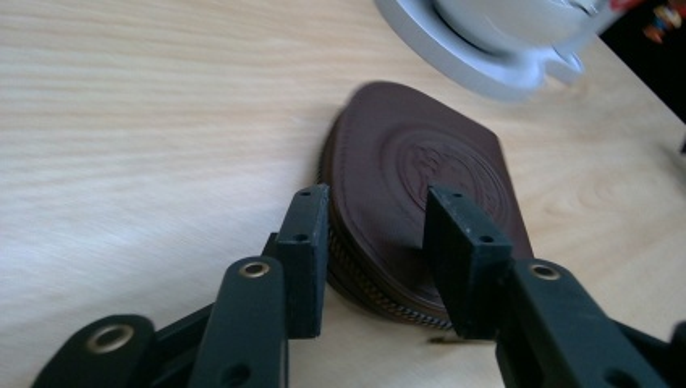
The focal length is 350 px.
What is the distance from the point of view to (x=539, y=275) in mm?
66

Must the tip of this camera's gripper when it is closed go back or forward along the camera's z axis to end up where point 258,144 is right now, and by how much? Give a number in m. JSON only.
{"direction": "forward", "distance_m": 0.029}

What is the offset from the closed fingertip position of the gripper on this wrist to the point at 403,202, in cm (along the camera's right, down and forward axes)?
(1.1, -0.3, 1.2)

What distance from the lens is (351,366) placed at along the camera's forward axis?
0.364 feet

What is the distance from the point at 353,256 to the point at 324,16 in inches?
6.94

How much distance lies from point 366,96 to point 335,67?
0.041 meters

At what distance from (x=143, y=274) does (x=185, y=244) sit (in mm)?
14

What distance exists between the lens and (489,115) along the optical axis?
0.809 ft

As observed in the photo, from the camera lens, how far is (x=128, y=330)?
0.182 ft

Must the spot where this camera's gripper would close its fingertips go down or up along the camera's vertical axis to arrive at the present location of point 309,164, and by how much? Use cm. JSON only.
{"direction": "up", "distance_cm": 1.9}

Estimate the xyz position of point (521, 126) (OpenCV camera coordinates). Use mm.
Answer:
(134, -50, 260)

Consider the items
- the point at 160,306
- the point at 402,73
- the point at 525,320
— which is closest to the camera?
the point at 525,320

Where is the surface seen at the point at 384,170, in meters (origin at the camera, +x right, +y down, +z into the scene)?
(0.016, -0.009, 0.132)

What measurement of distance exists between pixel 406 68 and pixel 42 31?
185 mm

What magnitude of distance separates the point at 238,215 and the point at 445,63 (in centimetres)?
19.3

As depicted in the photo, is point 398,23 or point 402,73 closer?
point 402,73

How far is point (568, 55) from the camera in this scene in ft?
1.187

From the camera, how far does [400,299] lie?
3.75 inches

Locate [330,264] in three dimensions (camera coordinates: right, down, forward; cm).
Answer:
(-0.3, 2.1, 10.5)

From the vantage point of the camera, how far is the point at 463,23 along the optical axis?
252 mm

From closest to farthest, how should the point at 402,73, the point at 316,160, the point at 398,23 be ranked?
the point at 316,160, the point at 402,73, the point at 398,23

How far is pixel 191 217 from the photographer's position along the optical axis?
4.46 inches

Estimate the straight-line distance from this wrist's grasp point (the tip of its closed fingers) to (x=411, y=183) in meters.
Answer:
0.031

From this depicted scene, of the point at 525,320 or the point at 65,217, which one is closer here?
the point at 525,320

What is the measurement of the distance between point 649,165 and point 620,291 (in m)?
0.223

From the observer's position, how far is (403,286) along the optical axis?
0.313ft

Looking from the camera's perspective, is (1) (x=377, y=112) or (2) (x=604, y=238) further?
(2) (x=604, y=238)
